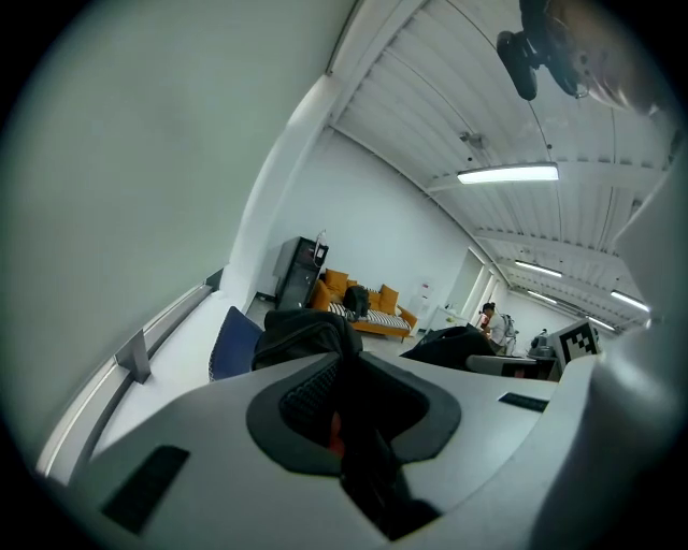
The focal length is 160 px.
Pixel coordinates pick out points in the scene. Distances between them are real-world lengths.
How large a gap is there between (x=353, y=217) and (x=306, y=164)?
96.9cm

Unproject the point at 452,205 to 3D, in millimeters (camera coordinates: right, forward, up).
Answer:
(2081, 2694, 1343)

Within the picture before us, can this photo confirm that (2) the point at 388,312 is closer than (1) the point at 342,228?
No

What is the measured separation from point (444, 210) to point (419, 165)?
113.4 centimetres

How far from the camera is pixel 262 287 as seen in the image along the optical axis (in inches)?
81.86

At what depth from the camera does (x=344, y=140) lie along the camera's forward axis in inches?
75.72

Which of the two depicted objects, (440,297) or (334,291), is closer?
(334,291)

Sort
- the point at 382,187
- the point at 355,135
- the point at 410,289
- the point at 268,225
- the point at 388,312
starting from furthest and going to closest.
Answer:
the point at 410,289 > the point at 388,312 > the point at 382,187 > the point at 355,135 > the point at 268,225

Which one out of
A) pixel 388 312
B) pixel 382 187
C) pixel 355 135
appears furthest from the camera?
pixel 388 312

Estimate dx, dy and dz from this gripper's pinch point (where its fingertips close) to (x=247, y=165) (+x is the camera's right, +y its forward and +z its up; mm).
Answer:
(-549, 611, 657)

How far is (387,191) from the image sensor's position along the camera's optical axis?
2.342m

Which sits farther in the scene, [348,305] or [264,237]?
[348,305]

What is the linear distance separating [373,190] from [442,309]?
3.056 m

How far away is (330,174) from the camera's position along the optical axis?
6.607 feet

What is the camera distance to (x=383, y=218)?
96.12 inches

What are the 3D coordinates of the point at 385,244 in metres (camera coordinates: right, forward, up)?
(0.653, 2.576, 0.490)

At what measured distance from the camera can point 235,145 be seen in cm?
49.7

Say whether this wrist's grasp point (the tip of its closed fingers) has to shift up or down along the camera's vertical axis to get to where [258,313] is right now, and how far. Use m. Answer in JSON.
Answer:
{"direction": "down", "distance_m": 0.408}

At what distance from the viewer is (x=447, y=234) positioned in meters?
2.996

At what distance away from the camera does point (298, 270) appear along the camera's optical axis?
190.9 cm

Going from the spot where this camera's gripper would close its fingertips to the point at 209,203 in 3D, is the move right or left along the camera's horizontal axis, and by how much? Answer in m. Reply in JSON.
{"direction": "left", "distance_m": 0.567}

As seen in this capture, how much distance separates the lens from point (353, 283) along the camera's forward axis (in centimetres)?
245.4

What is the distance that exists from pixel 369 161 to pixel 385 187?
464mm

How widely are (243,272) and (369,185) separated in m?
2.056

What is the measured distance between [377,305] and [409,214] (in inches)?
64.63

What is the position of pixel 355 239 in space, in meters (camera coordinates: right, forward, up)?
(0.149, 2.384, 0.530)

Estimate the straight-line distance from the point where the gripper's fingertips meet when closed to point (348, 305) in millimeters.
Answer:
1975
